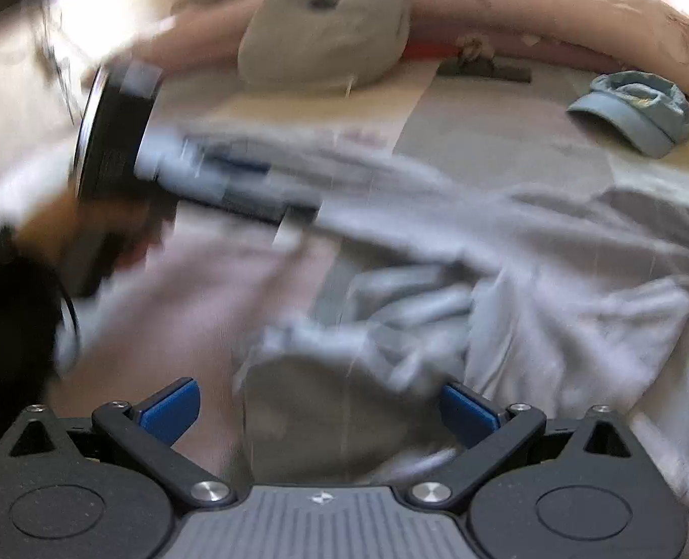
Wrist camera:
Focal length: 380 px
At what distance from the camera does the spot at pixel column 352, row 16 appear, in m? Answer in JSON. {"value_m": 0.512}
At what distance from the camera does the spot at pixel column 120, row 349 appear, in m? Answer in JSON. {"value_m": 0.243}
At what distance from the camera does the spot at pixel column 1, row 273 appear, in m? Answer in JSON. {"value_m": 0.173}
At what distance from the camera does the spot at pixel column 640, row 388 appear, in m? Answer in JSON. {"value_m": 0.143}
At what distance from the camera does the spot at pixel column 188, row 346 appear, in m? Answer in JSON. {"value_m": 0.235}
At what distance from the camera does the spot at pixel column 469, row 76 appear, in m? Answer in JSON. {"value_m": 0.526}
